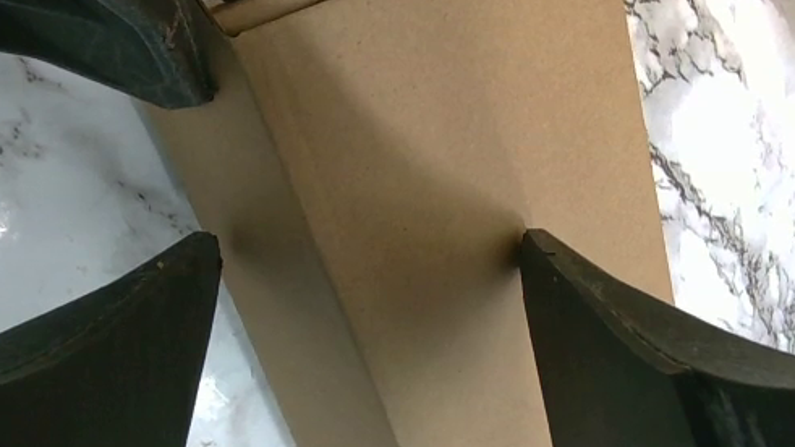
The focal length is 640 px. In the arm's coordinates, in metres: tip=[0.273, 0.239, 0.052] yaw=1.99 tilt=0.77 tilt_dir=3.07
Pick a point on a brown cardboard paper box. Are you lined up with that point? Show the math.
Brown cardboard paper box: at (428, 97)
Going straight down, the gripper lands at: (365, 246)
Error right in the image ≈ 0.007 m
Error up in the image ≈ 0.035 m
Image right, in the arm's axes = (cos(yaw), sin(yaw)) = (cos(1.99), sin(1.99)) = (-0.407, 0.913)
Image up, in the arm's axes = (-sin(yaw), cos(yaw)) = (-0.913, -0.407)
Move = error right × image right + error up × image up = 0.007 × (-0.407, 0.913) + 0.035 × (-0.913, -0.407) = (-0.035, -0.008) m
Goal = tip + move = (0.273, 0.239) + (-0.035, -0.008) = (0.238, 0.231) m
Length of the move = √((-0.035)² + (-0.008)²) = 0.036 m
Lined up (within 0.02 m)? 0.036 ≥ 0.02, so no
